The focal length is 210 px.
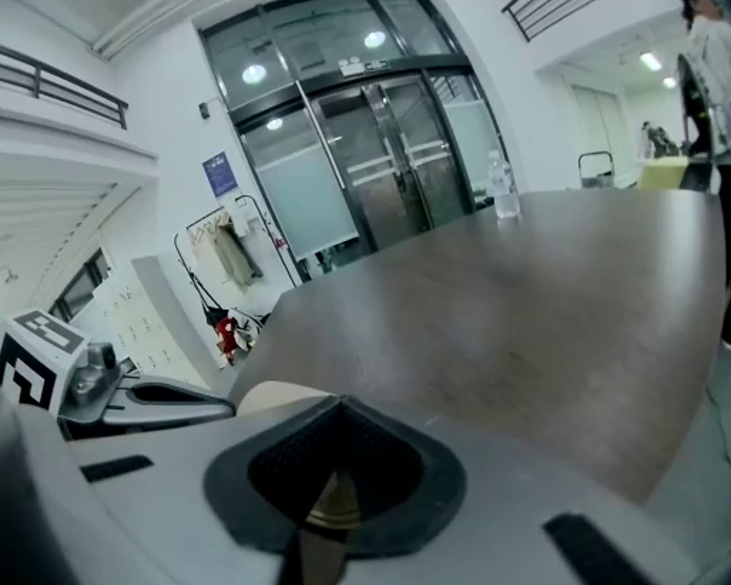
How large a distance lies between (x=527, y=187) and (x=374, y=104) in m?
2.42

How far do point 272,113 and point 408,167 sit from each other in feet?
6.07

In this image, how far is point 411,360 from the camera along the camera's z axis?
0.22 m

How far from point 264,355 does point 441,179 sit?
311.2 centimetres

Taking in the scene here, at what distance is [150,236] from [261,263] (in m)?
1.62

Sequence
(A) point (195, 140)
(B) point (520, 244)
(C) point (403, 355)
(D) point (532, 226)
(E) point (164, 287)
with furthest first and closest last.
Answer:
1. (E) point (164, 287)
2. (A) point (195, 140)
3. (D) point (532, 226)
4. (B) point (520, 244)
5. (C) point (403, 355)

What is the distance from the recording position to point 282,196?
2435 mm

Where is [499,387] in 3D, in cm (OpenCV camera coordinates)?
(10.7, 7.3, 15.0)

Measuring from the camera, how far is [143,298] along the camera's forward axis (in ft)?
5.65

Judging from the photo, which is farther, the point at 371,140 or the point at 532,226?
the point at 371,140

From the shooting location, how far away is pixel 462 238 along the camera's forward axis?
0.55 m

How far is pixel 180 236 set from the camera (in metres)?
1.82

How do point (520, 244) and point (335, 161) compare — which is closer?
point (520, 244)

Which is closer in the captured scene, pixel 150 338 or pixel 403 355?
pixel 403 355

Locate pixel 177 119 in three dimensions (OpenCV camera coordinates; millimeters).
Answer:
(-2184, -2122, 1573)

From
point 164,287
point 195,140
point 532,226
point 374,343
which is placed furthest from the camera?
point 164,287

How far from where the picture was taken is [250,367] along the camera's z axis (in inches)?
12.12

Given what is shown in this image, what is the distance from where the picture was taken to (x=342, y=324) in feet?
1.12

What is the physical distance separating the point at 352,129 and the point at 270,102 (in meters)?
1.08

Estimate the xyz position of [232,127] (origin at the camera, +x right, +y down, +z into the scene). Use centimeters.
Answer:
(-152.1, -198.6, 189.6)

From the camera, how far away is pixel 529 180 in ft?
8.25

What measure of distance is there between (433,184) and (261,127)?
2.36 m

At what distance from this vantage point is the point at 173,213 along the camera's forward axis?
1.91m
